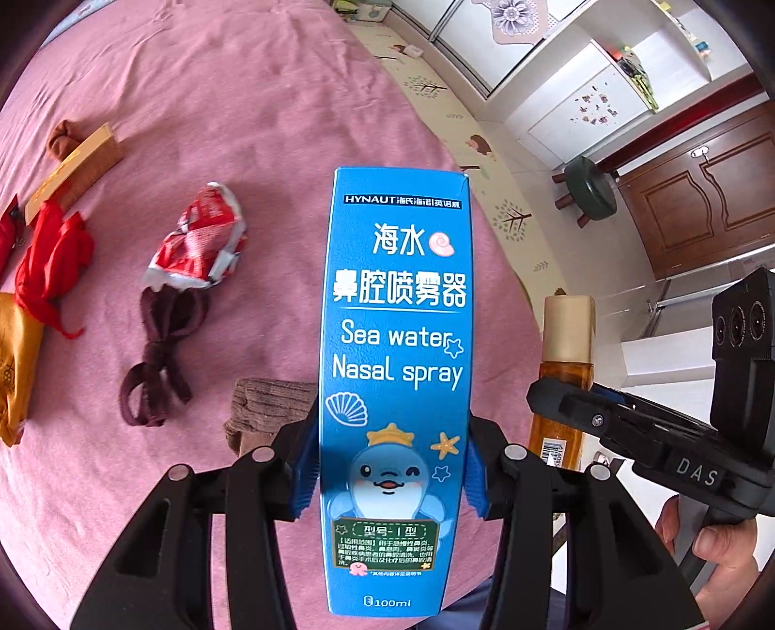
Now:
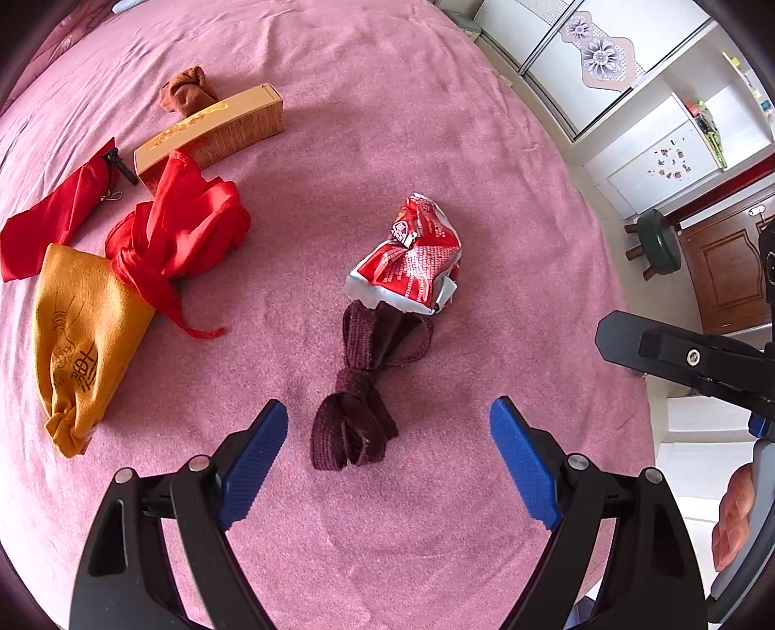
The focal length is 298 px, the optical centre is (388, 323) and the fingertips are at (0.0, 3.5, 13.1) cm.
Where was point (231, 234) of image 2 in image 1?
[77, 258]
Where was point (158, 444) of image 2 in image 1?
[59, 426]
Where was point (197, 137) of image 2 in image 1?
[60, 185]
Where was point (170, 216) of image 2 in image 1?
[41, 255]
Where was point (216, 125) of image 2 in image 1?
[70, 172]
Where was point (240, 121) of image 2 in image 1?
[86, 163]
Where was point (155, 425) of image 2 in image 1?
[55, 412]
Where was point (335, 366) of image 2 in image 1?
[145, 342]
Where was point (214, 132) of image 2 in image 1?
[70, 177]
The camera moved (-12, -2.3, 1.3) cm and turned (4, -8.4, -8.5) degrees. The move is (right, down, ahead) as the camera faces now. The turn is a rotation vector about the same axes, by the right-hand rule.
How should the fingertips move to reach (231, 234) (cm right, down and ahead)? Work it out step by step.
Same point in image 1: (77, 258)
Lens distortion: too large to triangulate
Estimated depth ≈ 15.2 cm
Right of the camera ≈ -9.2 cm
Down from the camera ≈ -5.2 cm
From the fingertips = (right, down, depth) - fingertips = (-9.2, -5.2, 15.2) - (0.0, 3.5, 13.1) = (-9.2, -8.7, 2.1) cm
Would the fingertips close on that exact spot? no
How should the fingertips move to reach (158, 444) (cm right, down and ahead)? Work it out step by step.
Same point in image 1: (59, 426)
Lens distortion: too large to triangulate
Estimated depth ≈ 13.9 cm
Right of the camera ≈ -15.0 cm
Down from the camera ≈ 7.9 cm
From the fingertips = (right, down, depth) - fingertips = (-15.0, 7.9, 13.9) - (0.0, 3.5, 13.1) = (-15.0, 4.4, 0.8) cm
Would the fingertips close on that exact spot? no
